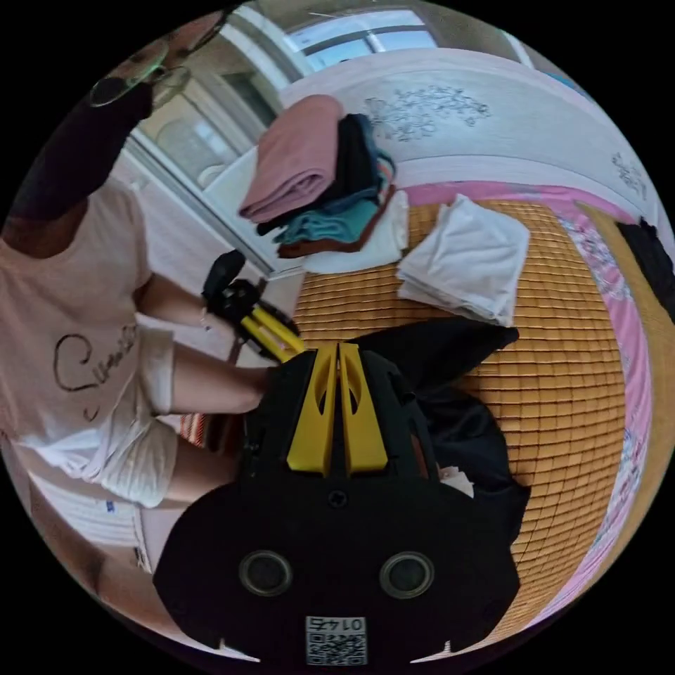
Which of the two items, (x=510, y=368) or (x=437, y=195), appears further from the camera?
(x=437, y=195)

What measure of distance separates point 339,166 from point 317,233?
143 mm

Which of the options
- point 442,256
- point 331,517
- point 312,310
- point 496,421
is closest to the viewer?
point 331,517

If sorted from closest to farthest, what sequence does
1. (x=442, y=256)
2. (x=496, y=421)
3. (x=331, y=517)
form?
(x=331, y=517), (x=496, y=421), (x=442, y=256)

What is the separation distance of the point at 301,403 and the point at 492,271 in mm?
423

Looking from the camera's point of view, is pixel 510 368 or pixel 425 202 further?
pixel 425 202

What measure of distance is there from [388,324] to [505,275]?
0.865 feet

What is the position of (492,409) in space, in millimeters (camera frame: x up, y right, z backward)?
(-107, 251, -254)

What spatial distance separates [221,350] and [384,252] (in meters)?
1.345

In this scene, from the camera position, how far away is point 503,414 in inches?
9.54

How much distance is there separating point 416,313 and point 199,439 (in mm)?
700

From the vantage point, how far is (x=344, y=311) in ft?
1.487

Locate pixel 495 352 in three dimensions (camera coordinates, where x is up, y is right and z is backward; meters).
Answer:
(-0.016, 0.275, -0.283)

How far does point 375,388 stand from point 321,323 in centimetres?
40.2

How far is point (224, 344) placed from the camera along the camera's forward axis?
4.344 ft

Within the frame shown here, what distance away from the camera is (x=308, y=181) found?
0.251 meters

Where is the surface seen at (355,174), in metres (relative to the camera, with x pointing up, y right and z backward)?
(0.280, 0.027, -0.257)

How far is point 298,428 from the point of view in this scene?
6.8 centimetres

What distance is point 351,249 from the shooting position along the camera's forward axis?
0.407m

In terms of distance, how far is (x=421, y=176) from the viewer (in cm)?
47.7

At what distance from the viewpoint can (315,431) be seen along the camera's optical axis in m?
0.067

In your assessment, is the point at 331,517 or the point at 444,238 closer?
the point at 331,517

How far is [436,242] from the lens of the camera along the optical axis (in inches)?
14.39
